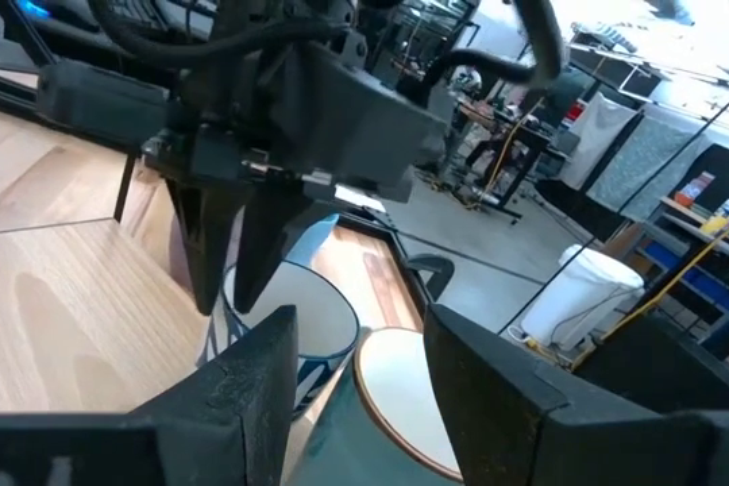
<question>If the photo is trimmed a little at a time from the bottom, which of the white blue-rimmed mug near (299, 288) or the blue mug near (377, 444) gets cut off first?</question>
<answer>the blue mug</answer>
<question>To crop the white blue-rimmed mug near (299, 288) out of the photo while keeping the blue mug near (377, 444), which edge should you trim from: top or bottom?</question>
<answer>top</answer>
